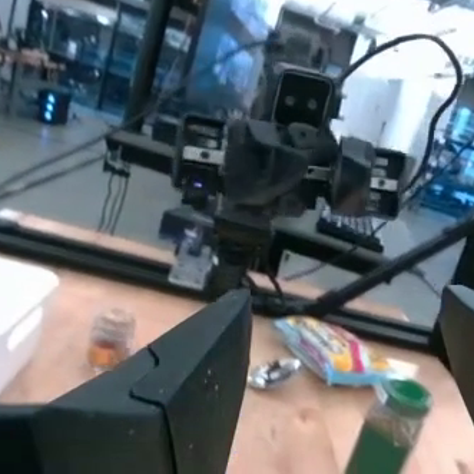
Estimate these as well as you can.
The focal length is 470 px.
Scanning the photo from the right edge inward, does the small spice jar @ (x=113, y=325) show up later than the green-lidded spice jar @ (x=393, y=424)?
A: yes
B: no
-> A
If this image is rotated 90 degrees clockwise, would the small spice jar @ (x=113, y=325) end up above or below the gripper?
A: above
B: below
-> A
